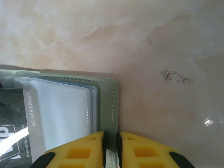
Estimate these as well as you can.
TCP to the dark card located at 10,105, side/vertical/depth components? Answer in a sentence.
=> The arm brings its fingertips to the dark card located at 10,105 by translating the gripper 7.5 cm left, 1.6 cm up and 1.6 cm forward.
